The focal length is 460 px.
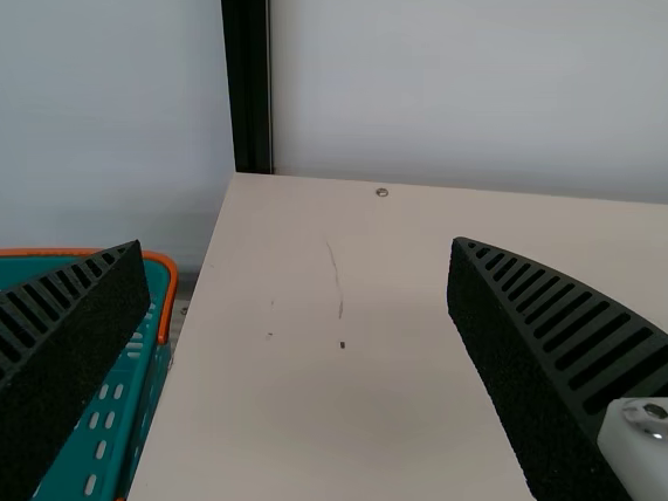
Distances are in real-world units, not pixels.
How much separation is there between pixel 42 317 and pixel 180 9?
439mm

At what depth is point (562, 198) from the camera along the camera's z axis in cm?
52.9

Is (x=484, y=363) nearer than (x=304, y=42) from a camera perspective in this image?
Yes

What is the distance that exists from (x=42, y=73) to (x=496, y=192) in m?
0.521

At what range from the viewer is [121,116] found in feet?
1.699

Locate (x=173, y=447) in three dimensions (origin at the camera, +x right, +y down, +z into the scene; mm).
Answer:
(-106, 130, 298)

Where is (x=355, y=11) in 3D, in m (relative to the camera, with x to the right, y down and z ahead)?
(0.021, -0.235, 0.444)

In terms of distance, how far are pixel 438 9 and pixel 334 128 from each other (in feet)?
0.537

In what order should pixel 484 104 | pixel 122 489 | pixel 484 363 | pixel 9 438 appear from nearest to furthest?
pixel 9 438
pixel 484 363
pixel 122 489
pixel 484 104

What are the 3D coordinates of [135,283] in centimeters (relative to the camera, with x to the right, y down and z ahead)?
(-5.4, 0.9, 12.3)

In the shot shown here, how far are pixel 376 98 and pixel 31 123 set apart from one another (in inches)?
15.86

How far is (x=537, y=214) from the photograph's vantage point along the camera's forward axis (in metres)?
0.504

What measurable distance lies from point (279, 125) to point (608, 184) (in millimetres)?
420

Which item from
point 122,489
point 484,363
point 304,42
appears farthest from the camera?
point 304,42

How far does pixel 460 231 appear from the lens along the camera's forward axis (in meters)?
0.473

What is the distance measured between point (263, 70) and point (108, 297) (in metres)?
0.387

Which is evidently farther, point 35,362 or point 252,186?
point 252,186

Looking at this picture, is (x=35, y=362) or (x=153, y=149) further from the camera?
(x=153, y=149)

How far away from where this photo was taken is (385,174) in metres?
0.572

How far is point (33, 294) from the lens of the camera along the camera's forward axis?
0.319 feet

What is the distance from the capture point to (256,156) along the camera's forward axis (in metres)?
0.513

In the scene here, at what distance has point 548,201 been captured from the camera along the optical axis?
1.715ft

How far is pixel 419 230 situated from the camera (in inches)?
18.49
